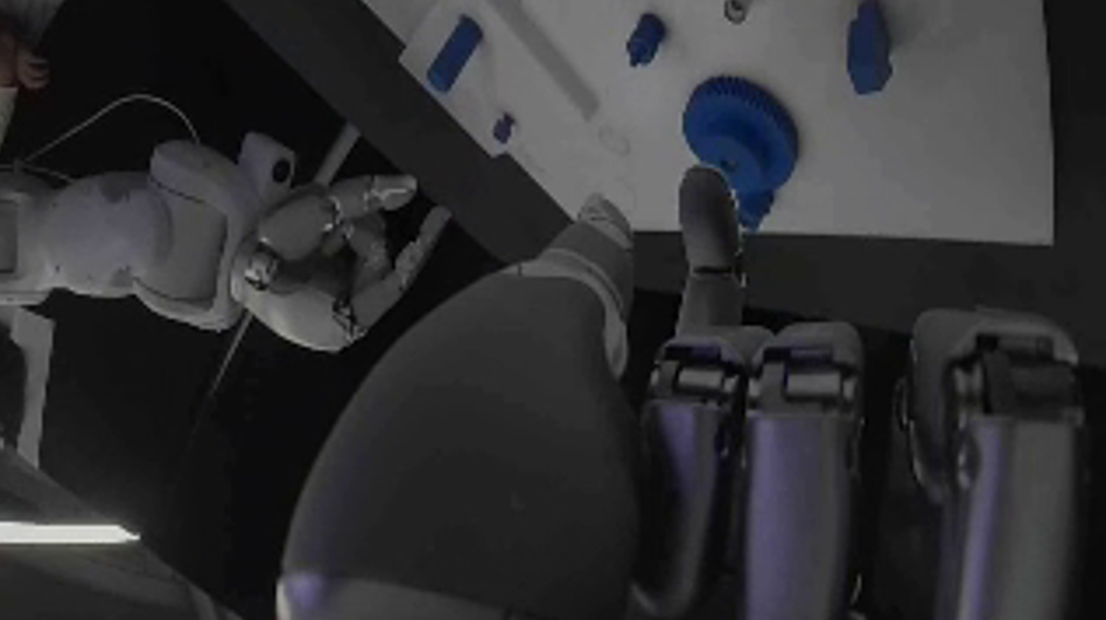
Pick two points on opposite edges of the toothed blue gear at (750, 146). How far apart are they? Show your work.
Actual size: about 5.7 cm
Opposite edges: (705, 81), (779, 188)
Size in the image = sqrt((779 - 705)^2 + (188 - 81)^2) = 130 px
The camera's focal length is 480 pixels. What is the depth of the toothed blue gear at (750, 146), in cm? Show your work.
Depth = focal length * actual size / size in the image = 480 * 5.7 / 130 = 21.0 cm
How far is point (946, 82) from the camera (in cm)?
14.6
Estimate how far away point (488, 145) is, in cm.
37.3
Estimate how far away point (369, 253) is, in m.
0.34
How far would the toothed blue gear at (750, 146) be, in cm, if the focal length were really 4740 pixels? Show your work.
Depth = focal length * actual size / size in the image = 4740 * 5.7 / 130 = 207.8 cm
